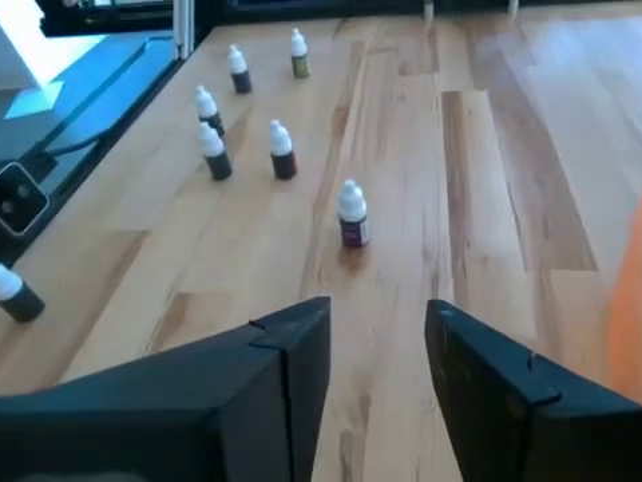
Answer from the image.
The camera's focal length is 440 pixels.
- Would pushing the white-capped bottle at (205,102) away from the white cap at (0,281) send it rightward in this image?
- Yes.
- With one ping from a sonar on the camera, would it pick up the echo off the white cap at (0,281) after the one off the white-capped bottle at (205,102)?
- No.
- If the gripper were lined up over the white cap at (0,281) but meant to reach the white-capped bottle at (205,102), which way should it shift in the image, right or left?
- Right.
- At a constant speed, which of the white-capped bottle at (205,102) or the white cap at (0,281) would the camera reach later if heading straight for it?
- The white-capped bottle.
